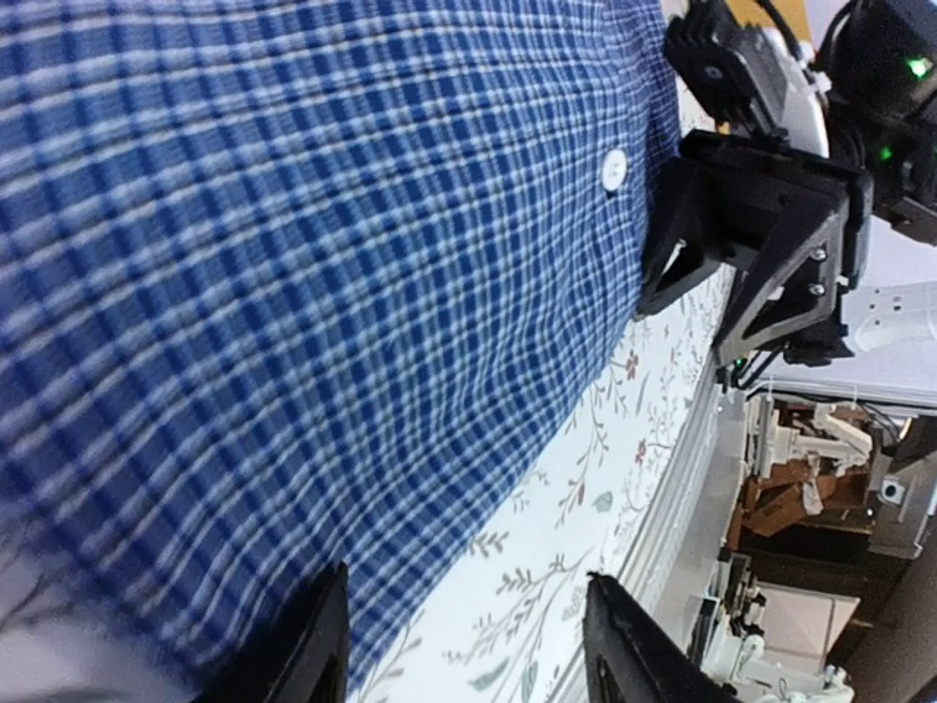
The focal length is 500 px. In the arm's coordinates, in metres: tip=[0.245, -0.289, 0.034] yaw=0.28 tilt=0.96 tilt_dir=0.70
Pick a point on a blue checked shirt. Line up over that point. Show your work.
Blue checked shirt: pixel (319, 274)
Going straight down, the gripper lands at: (400, 568)
Error right in the image: about -0.021 m
Error up in the image: about 0.064 m
Image right, in the arm's axes = (cos(yaw), sin(yaw)) = (cos(0.28), sin(0.28)) = (0.961, 0.276)
Image up, in the arm's axes = (-sin(yaw), cos(yaw)) = (-0.276, 0.961)
Move = error right * image right + error up * image up = -0.021 * (0.961, 0.276) + 0.064 * (-0.276, 0.961) = (-0.038, 0.056) m
Goal = tip + move = (0.245, -0.289) + (-0.038, 0.056) = (0.207, -0.233) m
Length of the move = sqrt((-0.038)^2 + 0.056^2) = 0.068 m
Lined up before moving (within 0.02 m)? 0.068 >= 0.02, so no
